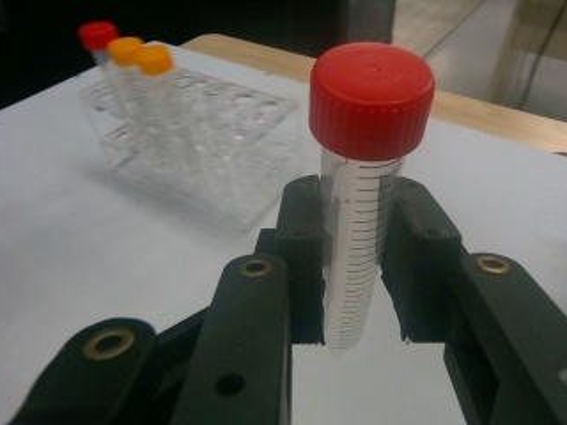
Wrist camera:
[request] Please compare the red cap @ (372,80) and the orange cap @ (153,57) and say which is nearer to the camera.
[reply] the red cap
[request] What's the minimum gripper opening that fits around the red cap @ (372,80), in centimetres?
[reply] ~1.9 cm
